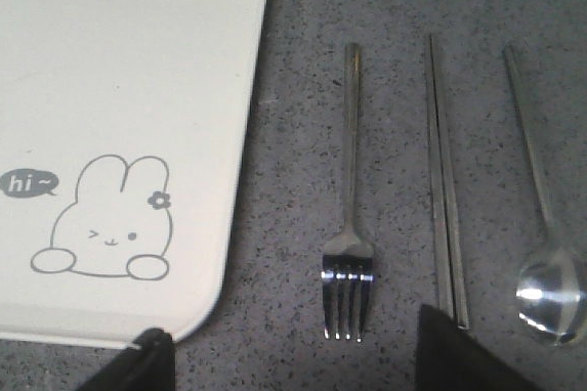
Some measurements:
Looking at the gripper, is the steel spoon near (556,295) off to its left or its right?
Right.

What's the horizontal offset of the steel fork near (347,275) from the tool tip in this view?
0.024 meters to the right.

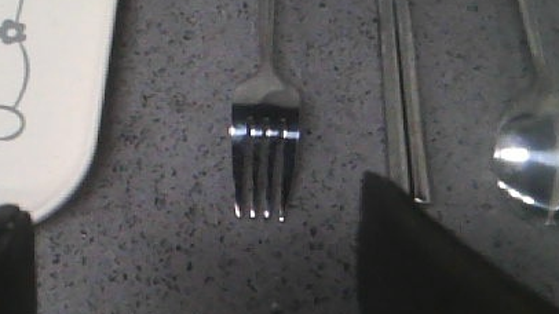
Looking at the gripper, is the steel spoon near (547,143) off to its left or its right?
Right.

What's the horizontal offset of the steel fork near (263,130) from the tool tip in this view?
0.023 meters to the right.

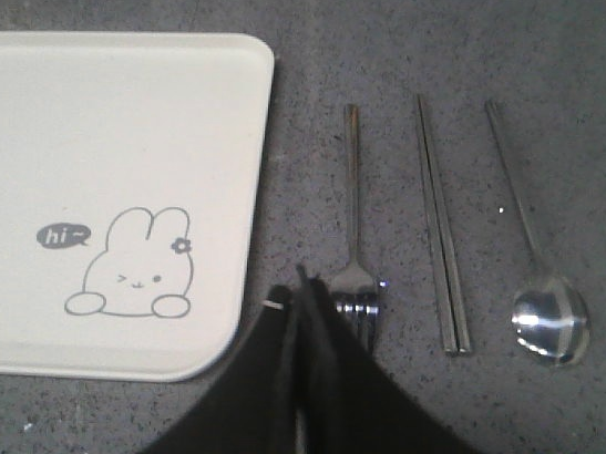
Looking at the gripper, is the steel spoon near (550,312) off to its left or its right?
Right.

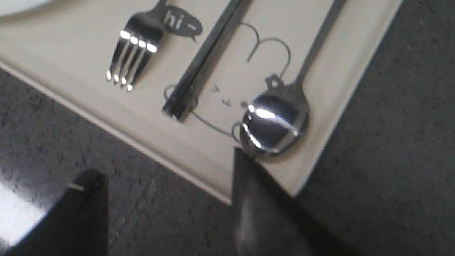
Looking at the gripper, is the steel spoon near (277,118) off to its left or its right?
Right.

